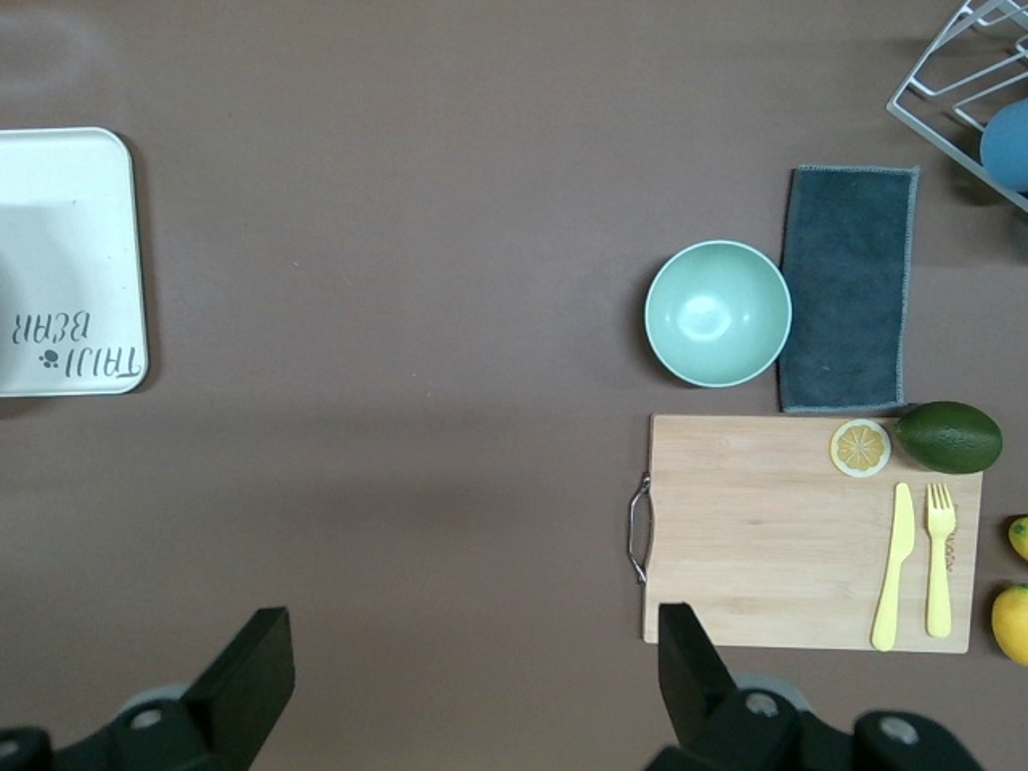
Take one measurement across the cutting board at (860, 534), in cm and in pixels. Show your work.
True size ≈ 32.3 cm
Opposite edges: (653, 527), (976, 538)
Apparent size = √((976 - 653)² + (538 - 527)²) = 323 px
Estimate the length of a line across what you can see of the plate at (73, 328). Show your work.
True size ≈ 26.7 cm
Opposite edges: (73, 129), (73, 394)
Apparent size = 394 - 129 = 265 px
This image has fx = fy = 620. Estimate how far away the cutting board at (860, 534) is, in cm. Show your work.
Depth = focal length × true size / apparent size = 620 × 32.3 / 323 = 62.0 cm
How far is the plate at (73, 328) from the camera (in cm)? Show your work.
Depth = focal length × true size / apparent size = 620 × 26.7 / 265 = 62.5 cm
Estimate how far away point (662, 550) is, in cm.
62.7
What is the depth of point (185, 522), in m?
0.649
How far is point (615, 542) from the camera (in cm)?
63.6
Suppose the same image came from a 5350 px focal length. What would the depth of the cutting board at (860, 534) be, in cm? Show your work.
Depth = focal length × true size / apparent size = 5350 × 32.3 / 323 = 535.0 cm
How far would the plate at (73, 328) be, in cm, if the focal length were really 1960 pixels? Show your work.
Depth = focal length × true size / apparent size = 1960 × 26.7 / 265 = 197.5 cm
